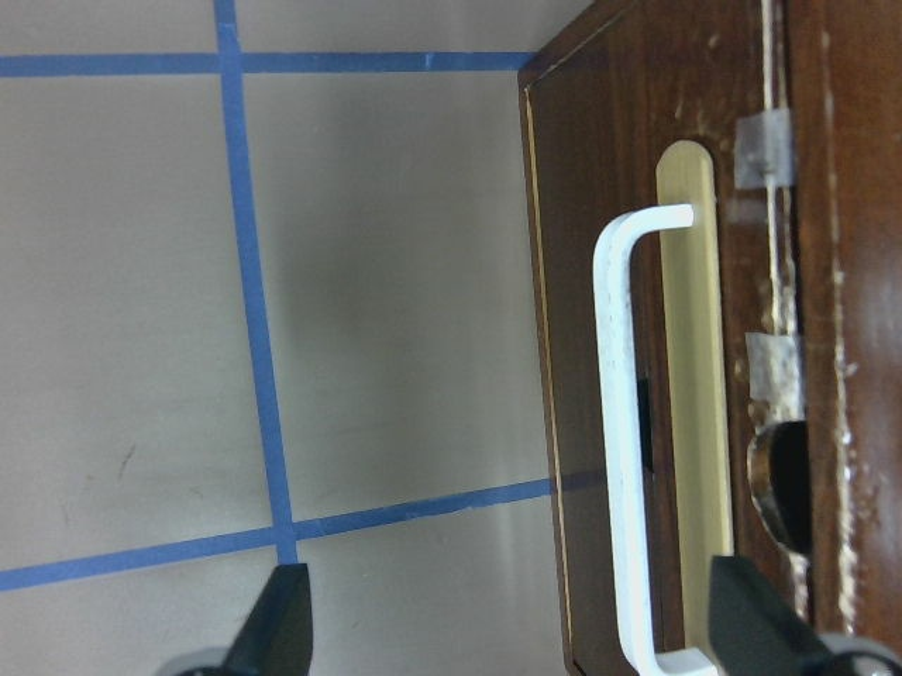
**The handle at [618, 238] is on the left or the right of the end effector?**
Right.

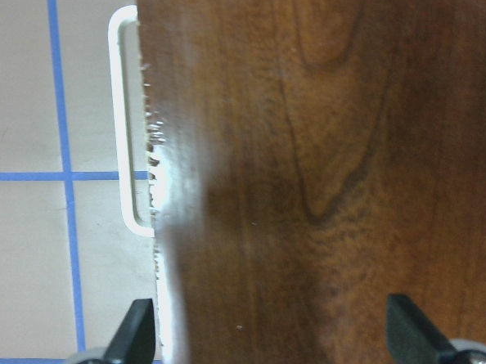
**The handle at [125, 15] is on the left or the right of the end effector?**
Left.

